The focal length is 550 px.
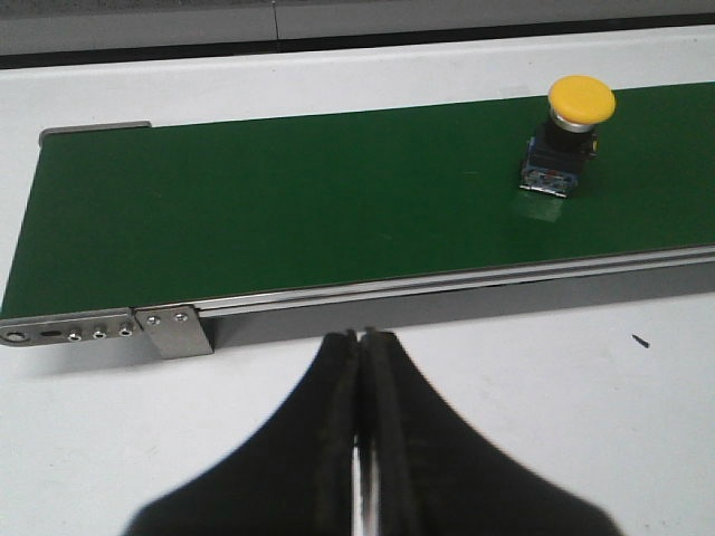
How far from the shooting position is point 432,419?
0.078 m

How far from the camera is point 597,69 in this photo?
0.556m

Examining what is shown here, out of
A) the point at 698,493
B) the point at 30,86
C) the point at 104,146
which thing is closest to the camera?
the point at 698,493

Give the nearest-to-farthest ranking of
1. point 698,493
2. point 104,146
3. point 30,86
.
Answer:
point 698,493 → point 104,146 → point 30,86

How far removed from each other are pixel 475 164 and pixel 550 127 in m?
0.060

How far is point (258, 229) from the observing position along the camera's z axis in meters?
0.352

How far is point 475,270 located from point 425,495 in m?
0.286

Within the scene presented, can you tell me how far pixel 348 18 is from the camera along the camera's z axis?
54.9cm

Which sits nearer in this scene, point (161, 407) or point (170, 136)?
point (161, 407)

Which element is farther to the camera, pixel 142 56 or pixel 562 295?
pixel 142 56

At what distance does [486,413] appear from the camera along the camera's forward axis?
0.360 metres

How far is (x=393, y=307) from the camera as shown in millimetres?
402

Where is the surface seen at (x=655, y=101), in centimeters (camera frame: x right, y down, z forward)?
(22.8, -10.9, 42.5)

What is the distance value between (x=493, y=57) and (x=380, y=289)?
13.32 inches

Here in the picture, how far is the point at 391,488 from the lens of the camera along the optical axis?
0.210 feet

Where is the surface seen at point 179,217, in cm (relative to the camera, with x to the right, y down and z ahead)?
(-11.6, -1.7, 35.6)

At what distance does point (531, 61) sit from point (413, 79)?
0.125 m

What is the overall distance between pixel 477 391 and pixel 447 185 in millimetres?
140

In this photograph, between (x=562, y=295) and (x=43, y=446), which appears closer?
(x=43, y=446)

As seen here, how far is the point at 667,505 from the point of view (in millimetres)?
331

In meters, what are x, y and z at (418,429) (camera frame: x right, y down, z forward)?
(0.008, 0.025, 0.074)

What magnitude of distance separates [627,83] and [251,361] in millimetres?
449

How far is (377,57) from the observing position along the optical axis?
56.1cm
